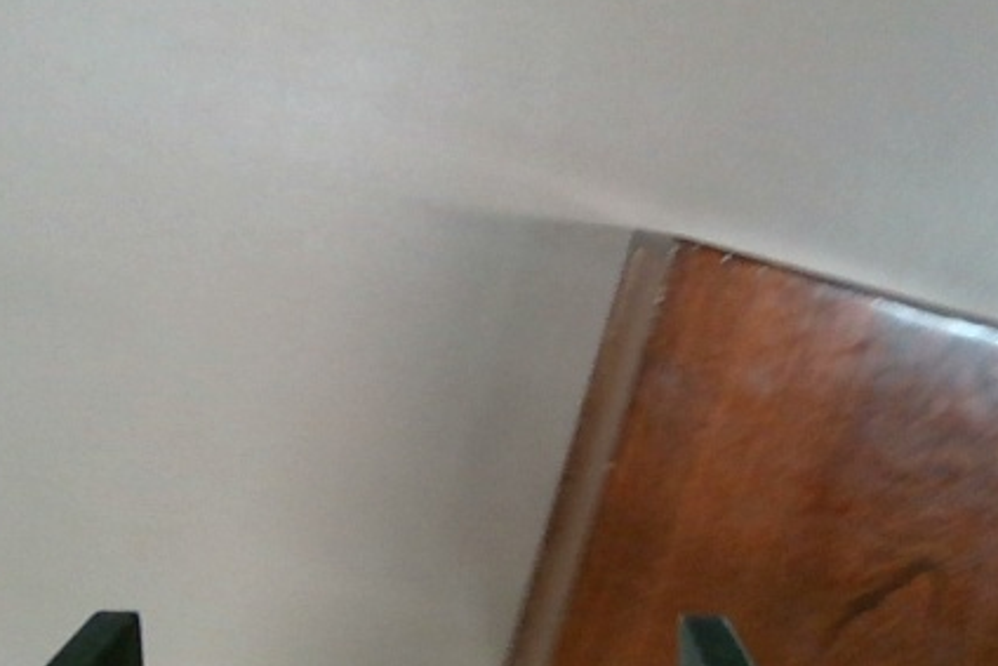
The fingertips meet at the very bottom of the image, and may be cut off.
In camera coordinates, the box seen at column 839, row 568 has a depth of 427 millimetres.
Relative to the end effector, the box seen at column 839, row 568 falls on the right.
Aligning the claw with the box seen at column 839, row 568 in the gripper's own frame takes 185 millimetres right and 78 millimetres down.
